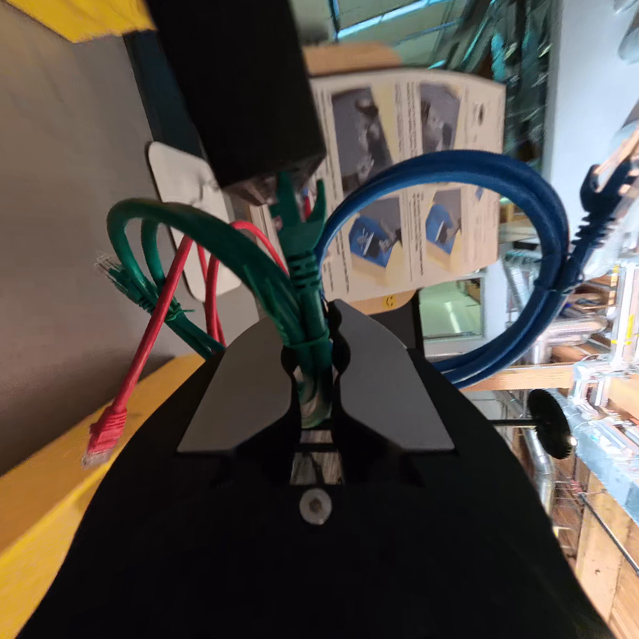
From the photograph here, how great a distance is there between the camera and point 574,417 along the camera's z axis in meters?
2.58

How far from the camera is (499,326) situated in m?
3.83

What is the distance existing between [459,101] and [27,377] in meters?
0.58

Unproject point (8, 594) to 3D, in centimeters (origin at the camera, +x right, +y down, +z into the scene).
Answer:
(-22.4, 19.8, 19.3)

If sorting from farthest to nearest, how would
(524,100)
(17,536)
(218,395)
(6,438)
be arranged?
(524,100)
(6,438)
(17,536)
(218,395)

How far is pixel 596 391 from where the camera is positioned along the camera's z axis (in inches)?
97.39

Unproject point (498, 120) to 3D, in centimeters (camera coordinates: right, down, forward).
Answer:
(29.3, -32.4, 43.8)

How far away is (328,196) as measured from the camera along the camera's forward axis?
14.18 inches

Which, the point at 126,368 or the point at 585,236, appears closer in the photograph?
the point at 585,236

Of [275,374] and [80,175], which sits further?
[80,175]

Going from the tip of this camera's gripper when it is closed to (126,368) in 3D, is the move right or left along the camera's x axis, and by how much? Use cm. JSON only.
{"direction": "left", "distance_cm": 21.3}

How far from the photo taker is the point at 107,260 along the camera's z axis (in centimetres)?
28.7

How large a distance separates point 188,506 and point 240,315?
1.685 feet

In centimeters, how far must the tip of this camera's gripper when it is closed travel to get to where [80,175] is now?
30.5

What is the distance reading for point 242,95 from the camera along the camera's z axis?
0.159 feet

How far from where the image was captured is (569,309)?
9.759 feet

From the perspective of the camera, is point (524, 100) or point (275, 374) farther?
point (524, 100)

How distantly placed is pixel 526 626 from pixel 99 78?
1.622 ft

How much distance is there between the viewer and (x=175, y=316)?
0.15 metres

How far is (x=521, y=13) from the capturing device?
279.3 cm

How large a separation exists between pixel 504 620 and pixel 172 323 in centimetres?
16.0

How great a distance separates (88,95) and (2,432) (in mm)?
336

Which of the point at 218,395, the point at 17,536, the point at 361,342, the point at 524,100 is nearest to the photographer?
the point at 218,395

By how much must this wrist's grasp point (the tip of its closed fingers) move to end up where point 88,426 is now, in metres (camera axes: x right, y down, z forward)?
(-0.203, 0.101, 0.092)

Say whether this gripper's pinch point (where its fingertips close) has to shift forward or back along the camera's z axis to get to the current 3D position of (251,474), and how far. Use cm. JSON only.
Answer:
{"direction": "back", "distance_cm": 8.7}

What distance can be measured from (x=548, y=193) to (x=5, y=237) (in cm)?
35.0

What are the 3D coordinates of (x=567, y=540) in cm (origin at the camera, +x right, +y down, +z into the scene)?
(353.4, 314.6, 381.9)
